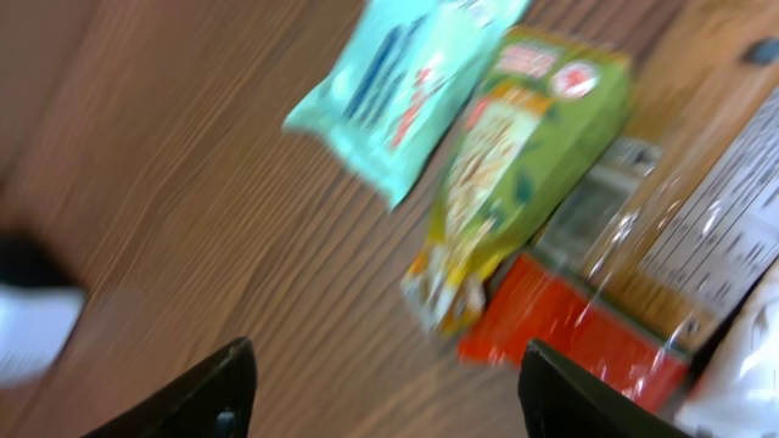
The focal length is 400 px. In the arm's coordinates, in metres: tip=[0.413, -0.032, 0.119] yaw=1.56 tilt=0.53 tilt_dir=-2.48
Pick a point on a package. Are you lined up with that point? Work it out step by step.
Package: at (548, 108)
Where the gripper would land: (452, 293)
Error right in the picture ≈ 0.038 m
Error up in the picture ≈ 0.076 m
Picture right, in the arm's axes = (cos(yaw), sin(yaw)) = (cos(1.56), sin(1.56)) = (0.011, 1.000)
Picture up, in the arm's axes = (-sin(yaw), cos(yaw)) = (-1.000, 0.011)
Move = error right × picture right + error up × picture up = 0.038 × (0.011, 1.000) + 0.076 × (-1.000, 0.011) = (-0.076, 0.039) m
Goal = tip + move = (0.413, -0.032) + (-0.076, 0.039) = (0.337, 0.007) m
Length of the move = √((-0.076)² + 0.039²) = 0.085 m
Lined up (within 0.02 m)? 0.085 ≥ 0.02, so no
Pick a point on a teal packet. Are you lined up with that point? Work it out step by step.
Teal packet: at (382, 107)
Where the gripper would land: (452, 293)
Error right in the picture ≈ -0.040 m
Error up in the picture ≈ 0.090 m
Picture right, in the arm's axes = (cos(yaw), sin(yaw)) = (cos(1.56), sin(1.56)) = (0.011, 1.000)
Picture up, in the arm's axes = (-sin(yaw), cos(yaw)) = (-1.000, 0.011)
Move = error right × picture right + error up × picture up = -0.040 × (0.011, 1.000) + 0.090 × (-1.000, 0.011) = (-0.090, -0.039) m
Goal = tip + move = (0.413, -0.032) + (-0.090, -0.039) = (0.323, -0.071) m
Length of the move = √((-0.090)² + (-0.039)²) = 0.098 m
Lined up (within 0.02 m)? 0.098 ≥ 0.02, so no
